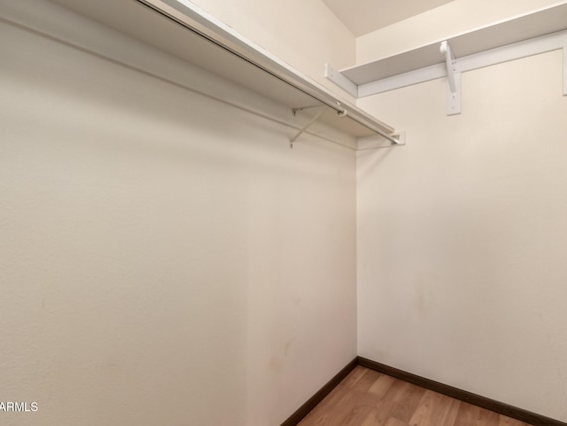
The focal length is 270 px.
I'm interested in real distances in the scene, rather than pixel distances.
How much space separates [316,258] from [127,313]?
1.11 metres

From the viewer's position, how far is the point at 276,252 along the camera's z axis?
57.5 inches

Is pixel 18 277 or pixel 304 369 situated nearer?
pixel 18 277

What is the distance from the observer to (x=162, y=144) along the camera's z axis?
39.6 inches

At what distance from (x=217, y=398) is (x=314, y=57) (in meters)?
1.94

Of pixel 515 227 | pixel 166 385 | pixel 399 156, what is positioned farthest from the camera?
pixel 399 156

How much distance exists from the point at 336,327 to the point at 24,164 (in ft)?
6.11

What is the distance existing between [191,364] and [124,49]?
1.15m

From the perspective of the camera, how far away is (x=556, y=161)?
149 cm

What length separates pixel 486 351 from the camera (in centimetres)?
168

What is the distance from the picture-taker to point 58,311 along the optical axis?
77 centimetres

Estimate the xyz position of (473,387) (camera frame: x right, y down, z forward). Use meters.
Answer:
(1.20, 1.10, 1.72)

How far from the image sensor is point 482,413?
5.40 ft

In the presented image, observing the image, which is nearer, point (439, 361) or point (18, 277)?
point (18, 277)

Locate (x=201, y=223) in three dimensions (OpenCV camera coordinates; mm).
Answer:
(-333, 45, 1124)

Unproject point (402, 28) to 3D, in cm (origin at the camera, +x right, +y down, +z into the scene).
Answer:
(87, -135, 200)

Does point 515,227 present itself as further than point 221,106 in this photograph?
Yes

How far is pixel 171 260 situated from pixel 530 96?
207 centimetres

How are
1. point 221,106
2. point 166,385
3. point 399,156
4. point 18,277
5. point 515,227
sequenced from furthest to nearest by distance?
point 399,156 > point 515,227 > point 221,106 > point 166,385 > point 18,277

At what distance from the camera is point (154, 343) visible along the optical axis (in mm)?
971

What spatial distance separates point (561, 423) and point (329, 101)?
82.9 inches

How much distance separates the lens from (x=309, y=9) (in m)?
1.72

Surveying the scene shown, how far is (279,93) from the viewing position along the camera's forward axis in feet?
4.41
